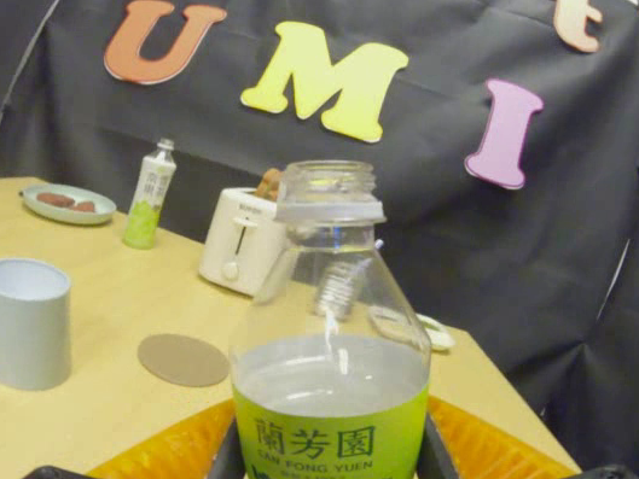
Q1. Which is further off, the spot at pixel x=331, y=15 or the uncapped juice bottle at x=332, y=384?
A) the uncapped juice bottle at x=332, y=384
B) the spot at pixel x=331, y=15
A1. B

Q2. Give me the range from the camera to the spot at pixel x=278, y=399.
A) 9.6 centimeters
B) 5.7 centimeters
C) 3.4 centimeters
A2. A

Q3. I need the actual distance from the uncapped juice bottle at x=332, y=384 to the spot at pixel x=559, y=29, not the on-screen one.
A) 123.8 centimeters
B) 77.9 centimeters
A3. A

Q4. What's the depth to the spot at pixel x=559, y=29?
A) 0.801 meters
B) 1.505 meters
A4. A

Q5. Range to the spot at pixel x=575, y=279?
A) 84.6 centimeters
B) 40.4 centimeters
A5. A

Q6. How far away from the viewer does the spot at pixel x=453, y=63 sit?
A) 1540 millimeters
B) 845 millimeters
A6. B

